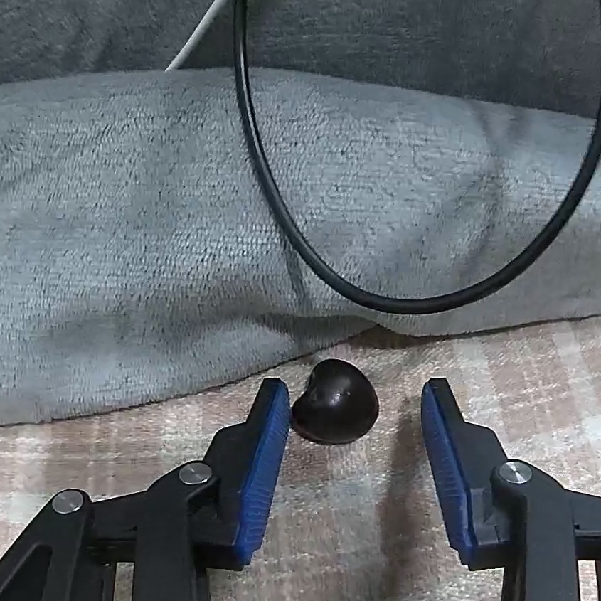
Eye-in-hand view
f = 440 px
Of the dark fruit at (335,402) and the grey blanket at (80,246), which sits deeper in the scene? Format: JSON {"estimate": "dark fruit"}
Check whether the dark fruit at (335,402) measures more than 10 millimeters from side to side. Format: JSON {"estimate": true}
